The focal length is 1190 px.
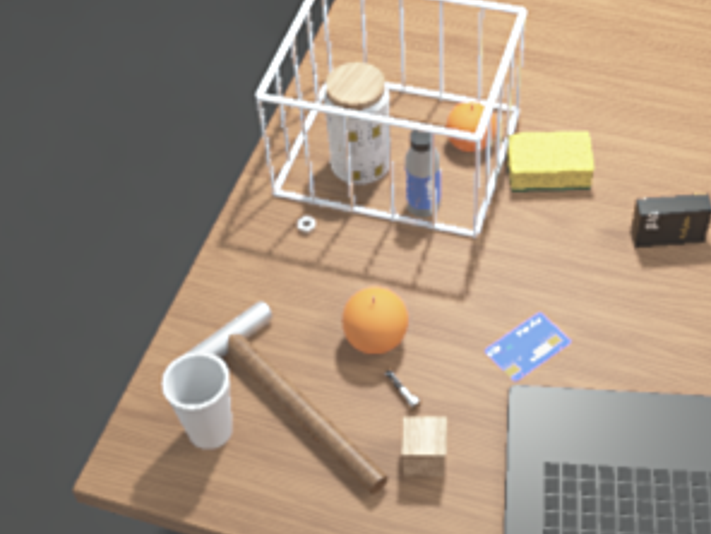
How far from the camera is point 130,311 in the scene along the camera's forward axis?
92.43 inches

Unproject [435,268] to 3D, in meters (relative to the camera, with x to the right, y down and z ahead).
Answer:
(0.098, 0.001, 1.439)

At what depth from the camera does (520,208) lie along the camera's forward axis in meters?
1.490

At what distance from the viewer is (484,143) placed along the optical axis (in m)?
1.523

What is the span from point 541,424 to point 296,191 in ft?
1.499

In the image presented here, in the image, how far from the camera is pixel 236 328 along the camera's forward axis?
1370 mm

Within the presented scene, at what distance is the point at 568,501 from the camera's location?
4.016ft

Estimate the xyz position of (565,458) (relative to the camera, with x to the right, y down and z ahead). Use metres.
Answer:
(0.223, 0.202, 1.256)

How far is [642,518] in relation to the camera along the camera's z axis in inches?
47.53

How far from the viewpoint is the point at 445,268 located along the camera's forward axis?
1438 mm

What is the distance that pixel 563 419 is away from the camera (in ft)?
4.216

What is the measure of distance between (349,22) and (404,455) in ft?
2.426

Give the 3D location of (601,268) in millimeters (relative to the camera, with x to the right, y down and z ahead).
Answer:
(297, 1, 1424)

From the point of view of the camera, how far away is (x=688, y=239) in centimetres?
142.9
